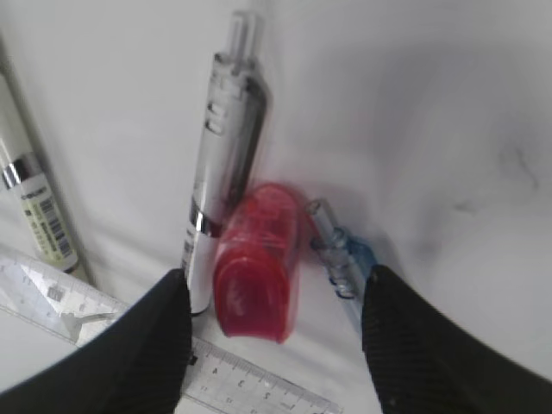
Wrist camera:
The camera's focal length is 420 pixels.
Looking through the camera, the ruler seen at column 216, row 379 is about 149 mm away.
Looking through the camera, the red pencil sharpener seen at column 256, row 263 is about 99 mm away.
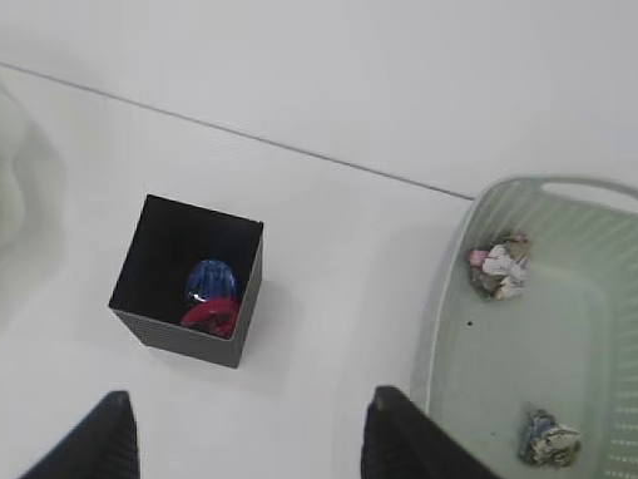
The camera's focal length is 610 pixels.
Looking through the camera, the pen holder seen at column 188, row 300 is about 439 mm away.
